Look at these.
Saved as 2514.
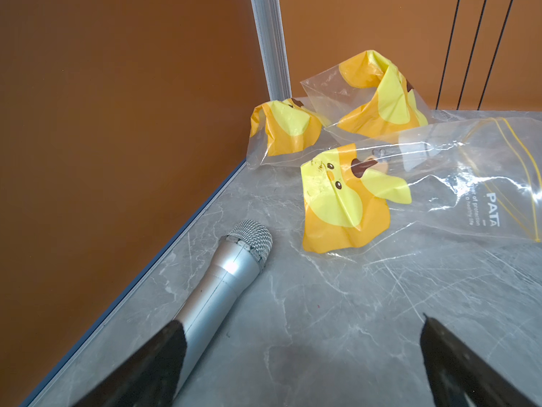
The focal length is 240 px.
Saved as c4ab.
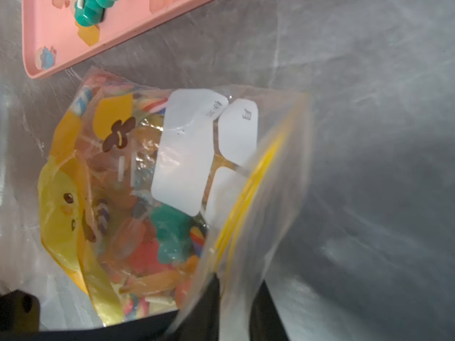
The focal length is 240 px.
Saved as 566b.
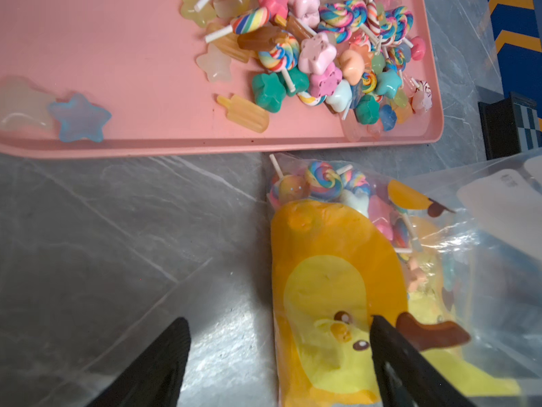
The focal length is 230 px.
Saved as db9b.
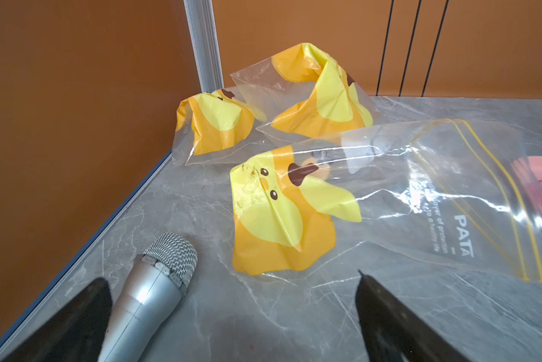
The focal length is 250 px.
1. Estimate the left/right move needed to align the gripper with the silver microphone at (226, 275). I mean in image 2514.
6.3 centimeters left.
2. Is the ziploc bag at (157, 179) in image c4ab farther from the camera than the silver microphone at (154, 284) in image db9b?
Nope.
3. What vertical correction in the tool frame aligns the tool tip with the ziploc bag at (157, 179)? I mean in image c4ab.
1.9 centimeters up.
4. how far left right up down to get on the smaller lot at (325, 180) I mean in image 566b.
2.6 centimeters right; 3.7 centimeters up.
